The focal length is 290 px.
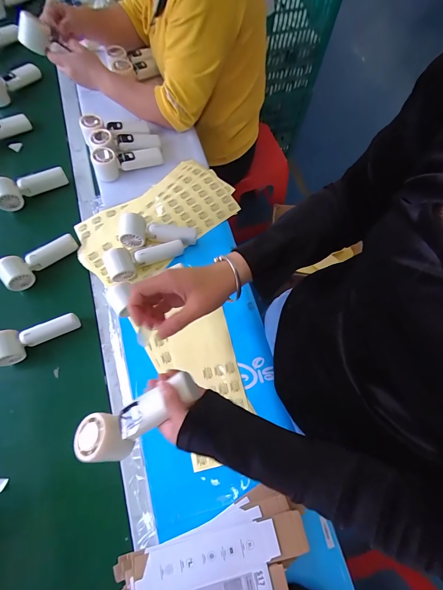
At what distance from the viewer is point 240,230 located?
1387 mm

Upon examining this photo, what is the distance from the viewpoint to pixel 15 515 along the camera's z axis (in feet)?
1.57

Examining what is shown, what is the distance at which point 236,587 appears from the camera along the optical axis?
39.6 centimetres

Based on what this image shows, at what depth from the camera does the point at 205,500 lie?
0.48m

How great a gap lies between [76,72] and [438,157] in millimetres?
895

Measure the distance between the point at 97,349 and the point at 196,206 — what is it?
0.40m

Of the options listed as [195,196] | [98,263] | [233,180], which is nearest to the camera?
[98,263]

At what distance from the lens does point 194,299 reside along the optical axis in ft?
1.04

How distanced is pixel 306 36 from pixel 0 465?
5.943ft

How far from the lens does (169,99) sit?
748 mm

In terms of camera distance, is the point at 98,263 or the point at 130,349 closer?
the point at 130,349

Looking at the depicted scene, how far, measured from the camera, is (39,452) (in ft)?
1.68

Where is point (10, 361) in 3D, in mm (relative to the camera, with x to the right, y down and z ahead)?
(-421, 137, 564)

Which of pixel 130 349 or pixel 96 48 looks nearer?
pixel 130 349

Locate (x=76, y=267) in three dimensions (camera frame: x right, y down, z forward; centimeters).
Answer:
(-32.9, -5.6, 65.8)

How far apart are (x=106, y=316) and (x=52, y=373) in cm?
15.3

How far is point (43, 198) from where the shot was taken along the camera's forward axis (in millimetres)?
751

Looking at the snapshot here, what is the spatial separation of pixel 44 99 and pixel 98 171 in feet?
1.10

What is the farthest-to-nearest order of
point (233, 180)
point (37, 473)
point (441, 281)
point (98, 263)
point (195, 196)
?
point (233, 180), point (195, 196), point (98, 263), point (37, 473), point (441, 281)

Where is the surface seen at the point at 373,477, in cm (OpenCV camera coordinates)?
(14.9, 18.2, 26.8)

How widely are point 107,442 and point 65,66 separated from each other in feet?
2.92

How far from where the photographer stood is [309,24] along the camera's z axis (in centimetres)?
130.6

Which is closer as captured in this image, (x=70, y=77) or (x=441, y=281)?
(x=441, y=281)
